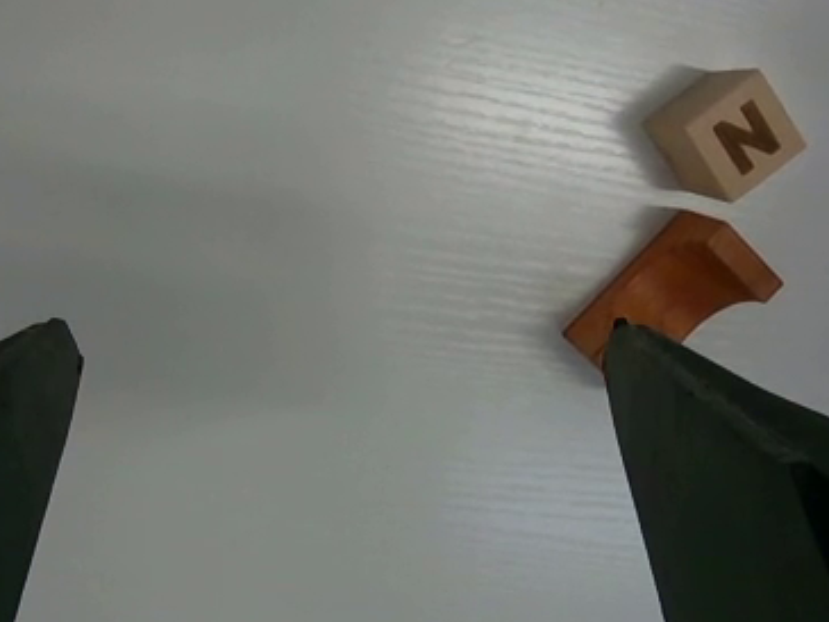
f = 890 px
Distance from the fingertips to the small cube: 17 cm.
